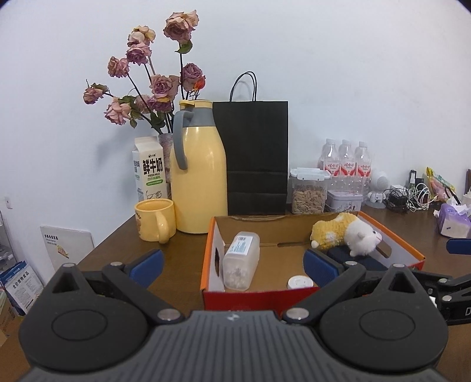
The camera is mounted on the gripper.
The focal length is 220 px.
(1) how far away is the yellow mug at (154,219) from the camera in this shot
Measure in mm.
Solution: 449
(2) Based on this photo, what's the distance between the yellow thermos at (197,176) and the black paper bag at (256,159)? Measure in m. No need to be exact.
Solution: 0.20
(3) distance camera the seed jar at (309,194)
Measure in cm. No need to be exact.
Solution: 60
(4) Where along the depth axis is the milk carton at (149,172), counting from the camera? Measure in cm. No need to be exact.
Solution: 56
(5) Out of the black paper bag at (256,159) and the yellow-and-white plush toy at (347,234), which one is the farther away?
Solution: black paper bag
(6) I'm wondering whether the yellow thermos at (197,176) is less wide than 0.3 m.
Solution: Yes.
